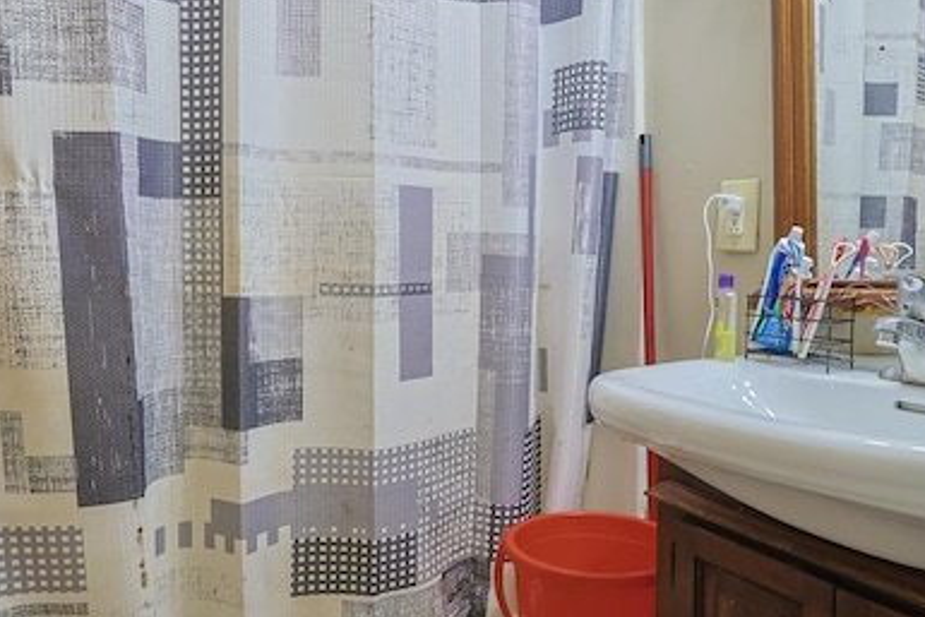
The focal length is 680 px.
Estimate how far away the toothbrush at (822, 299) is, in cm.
105.3
